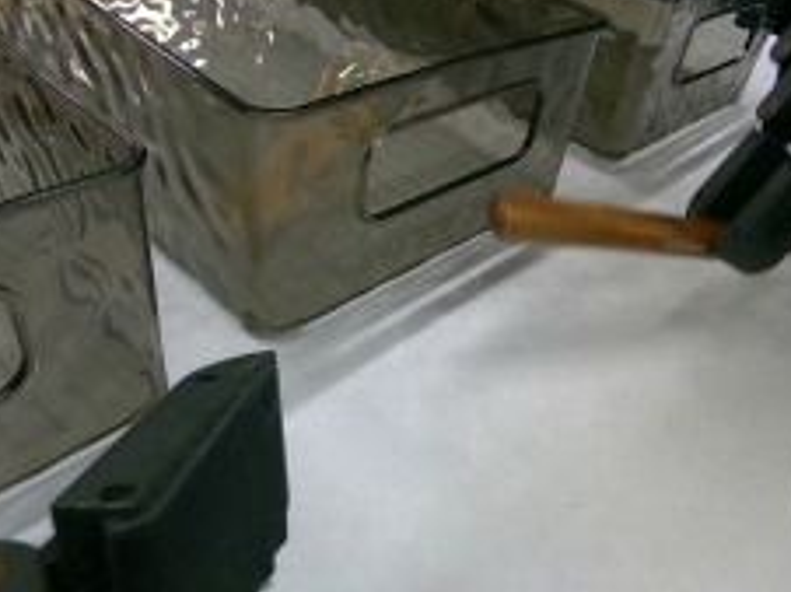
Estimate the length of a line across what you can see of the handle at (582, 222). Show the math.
True size: about 7.7 cm
Endpoints: (490, 214), (717, 234)
Apparent size = sqrt((717 - 490)^2 + (234 - 214)^2) = 228 px
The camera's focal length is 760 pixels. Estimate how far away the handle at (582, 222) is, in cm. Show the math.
Distance from the camera = focal length * true size / apparent size = 760 * 7.7 / 228 = 25.7 cm
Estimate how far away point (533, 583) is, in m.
0.191
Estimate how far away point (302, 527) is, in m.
0.190
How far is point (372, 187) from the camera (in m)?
0.303
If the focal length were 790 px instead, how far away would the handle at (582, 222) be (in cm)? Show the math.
Distance from the camera = focal length * true size / apparent size = 790 * 7.7 / 228 = 26.7 cm
